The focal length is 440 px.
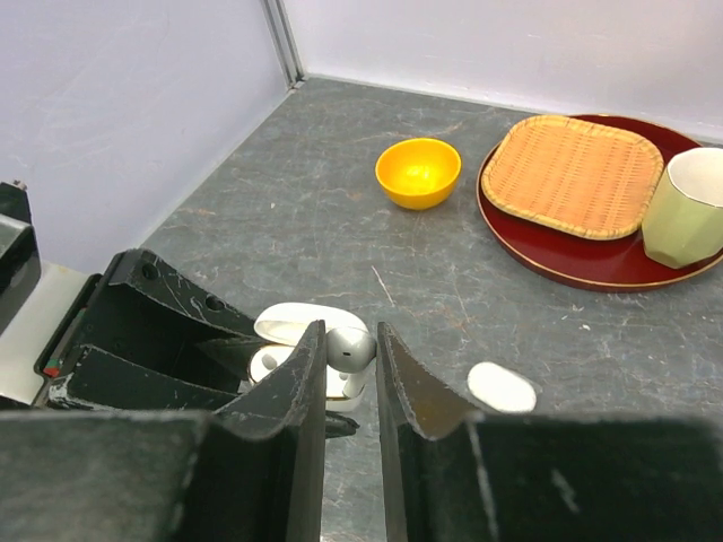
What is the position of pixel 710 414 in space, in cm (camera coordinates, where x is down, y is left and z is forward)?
(13.1, -32.1, 40.0)

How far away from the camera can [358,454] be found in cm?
43.3

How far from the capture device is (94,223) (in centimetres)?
67.0

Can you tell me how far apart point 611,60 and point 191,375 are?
27.19 inches

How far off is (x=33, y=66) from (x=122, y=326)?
536 mm

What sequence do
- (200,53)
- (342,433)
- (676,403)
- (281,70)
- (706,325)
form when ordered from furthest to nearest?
(281,70) → (200,53) → (706,325) → (676,403) → (342,433)

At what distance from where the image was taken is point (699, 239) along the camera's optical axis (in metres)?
0.433

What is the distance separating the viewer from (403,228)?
597 millimetres

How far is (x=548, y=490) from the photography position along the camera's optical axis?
3.1 centimetres

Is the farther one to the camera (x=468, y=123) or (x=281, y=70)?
(x=281, y=70)

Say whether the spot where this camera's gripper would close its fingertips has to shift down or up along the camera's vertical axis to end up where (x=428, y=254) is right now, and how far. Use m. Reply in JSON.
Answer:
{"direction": "up", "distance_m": 0.043}

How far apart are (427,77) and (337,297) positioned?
0.471m

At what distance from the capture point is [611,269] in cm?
50.1

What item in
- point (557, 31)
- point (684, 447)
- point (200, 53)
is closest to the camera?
point (684, 447)

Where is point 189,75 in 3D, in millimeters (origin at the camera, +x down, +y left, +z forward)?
(-329, 284, 731)

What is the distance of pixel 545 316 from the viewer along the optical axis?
1.593 feet

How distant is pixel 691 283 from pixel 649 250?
0.186 feet

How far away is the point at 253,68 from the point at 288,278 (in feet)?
1.614

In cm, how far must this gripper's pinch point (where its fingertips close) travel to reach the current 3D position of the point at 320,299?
40.5

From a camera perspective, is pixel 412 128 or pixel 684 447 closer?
pixel 684 447

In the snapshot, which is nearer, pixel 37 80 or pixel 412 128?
pixel 37 80

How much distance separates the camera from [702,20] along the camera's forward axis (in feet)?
1.767

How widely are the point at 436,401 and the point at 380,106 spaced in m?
0.763

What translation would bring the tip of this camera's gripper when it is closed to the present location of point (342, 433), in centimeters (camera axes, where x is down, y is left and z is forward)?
(5.4, 0.6, 5.5)

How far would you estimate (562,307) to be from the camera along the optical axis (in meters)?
0.489

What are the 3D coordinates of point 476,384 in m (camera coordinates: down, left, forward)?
(0.111, -0.115, 0.433)

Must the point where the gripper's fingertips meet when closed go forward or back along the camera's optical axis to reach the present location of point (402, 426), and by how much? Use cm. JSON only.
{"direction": "back", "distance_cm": 8.1}
